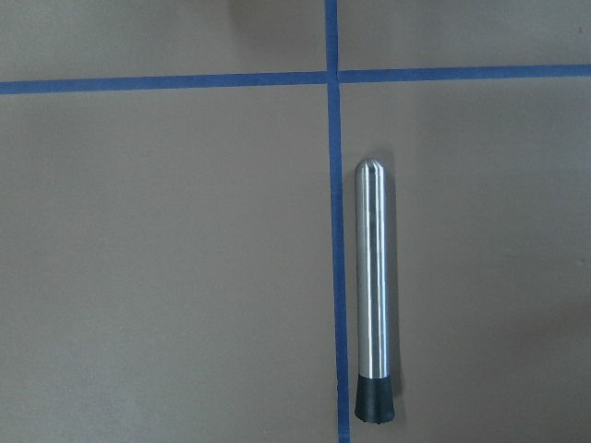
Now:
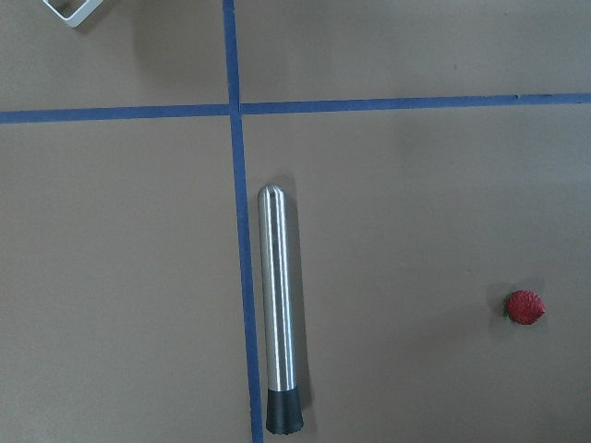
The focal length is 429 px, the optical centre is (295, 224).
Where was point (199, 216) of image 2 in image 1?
[292, 191]
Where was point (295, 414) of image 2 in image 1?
[387, 404]
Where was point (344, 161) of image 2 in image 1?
[449, 136]
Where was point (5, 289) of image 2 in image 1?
[97, 259]
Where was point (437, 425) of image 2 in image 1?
[536, 425]
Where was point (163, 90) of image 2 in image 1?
[259, 57]
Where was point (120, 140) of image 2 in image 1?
[213, 109]
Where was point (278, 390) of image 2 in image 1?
[370, 377]
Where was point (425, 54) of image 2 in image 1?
[546, 16]
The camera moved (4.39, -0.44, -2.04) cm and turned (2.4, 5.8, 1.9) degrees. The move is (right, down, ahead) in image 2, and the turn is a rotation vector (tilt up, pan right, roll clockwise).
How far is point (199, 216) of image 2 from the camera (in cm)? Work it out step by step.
In image 1: (292, 191)
Lens distortion: small
Without the rotation = (292, 191) rotated by (-2.4, -5.8, -1.9) degrees = (248, 210)
Shift in x = 248 - 199 = 49 px
Pixels from centre = 248 - 295 = -47 px
Depth = (focal length · move right - pixels from centre · move ahead) / shift = (429 · 4.39 - (-47) · (-2.04)) / 49 = (1883.31 - 95.88) / 49 = 1787.43 / 49 = 36.5 cm
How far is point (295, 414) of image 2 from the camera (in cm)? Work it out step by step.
In image 1: (387, 404)
Lens distortion: small
Without the rotation = (387, 404) rotated by (-2.4, -5.8, -1.9) degrees = (350, 420)
Shift in x = 350 - 295 = 55 px
Pixels from centre = 350 - 295 = 55 px
Depth = (focal length · move right - pixels from centre · move ahead) / shift = (429 · 4.39 - 55 · (-2.04)) / 55 = (1883.31 - (-112.2)) / 55 = 1995.51 / 55 = 36.3 cm
